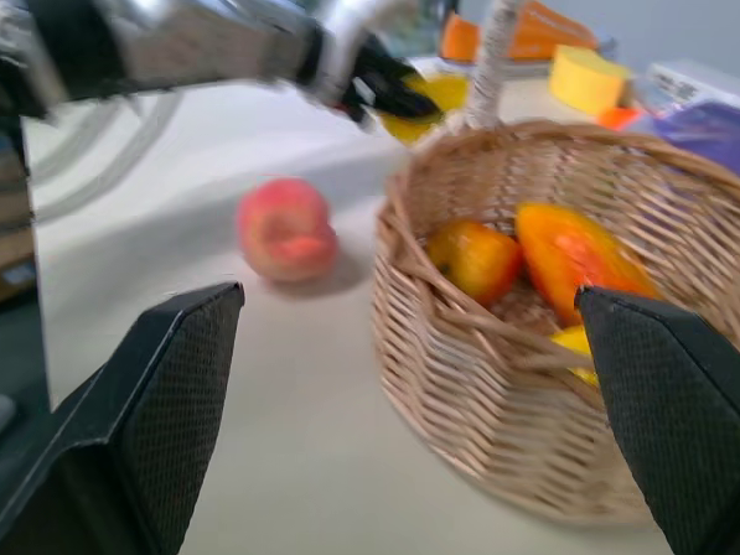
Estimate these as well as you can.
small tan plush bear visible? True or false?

false

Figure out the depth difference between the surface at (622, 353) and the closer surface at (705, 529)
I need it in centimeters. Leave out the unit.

2.1

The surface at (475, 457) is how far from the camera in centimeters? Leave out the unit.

21.9

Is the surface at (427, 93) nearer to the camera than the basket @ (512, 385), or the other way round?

basket @ (512, 385)

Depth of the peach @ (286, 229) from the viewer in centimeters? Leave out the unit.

29.4

